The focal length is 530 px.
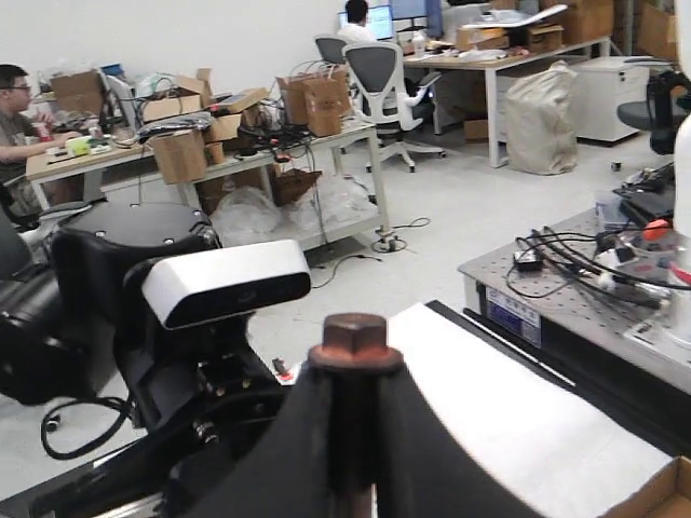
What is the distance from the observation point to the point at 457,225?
9.833 ft

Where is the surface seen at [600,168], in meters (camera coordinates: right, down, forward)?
(1.596, -0.424, 3.407)

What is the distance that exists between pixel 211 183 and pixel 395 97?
1.601 metres

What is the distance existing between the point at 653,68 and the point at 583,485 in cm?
343.6

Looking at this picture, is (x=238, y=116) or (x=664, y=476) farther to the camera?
(x=238, y=116)

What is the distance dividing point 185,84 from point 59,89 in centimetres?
102.7

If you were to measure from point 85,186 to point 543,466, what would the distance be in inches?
105.83

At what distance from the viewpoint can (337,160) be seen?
330.4 centimetres

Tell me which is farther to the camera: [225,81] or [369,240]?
[225,81]

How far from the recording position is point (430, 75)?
13.064 feet

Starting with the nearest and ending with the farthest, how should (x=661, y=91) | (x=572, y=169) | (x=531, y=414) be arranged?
(x=531, y=414) → (x=661, y=91) → (x=572, y=169)

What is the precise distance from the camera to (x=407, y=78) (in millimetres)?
4191

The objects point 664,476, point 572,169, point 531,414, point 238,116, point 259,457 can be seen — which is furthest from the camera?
point 572,169

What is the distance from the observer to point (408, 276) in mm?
2567

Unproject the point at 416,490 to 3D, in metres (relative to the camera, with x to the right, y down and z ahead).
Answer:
(0.008, 0.032, 0.068)

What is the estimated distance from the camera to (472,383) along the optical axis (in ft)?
2.546

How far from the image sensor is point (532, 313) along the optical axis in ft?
2.760

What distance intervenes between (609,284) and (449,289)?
5.212 ft

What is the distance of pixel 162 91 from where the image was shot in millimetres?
2896

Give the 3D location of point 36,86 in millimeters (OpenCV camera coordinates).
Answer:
(-1973, -930, 3349)

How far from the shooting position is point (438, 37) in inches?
176.47

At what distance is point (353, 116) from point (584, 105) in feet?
6.045

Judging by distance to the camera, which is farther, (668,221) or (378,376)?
(668,221)
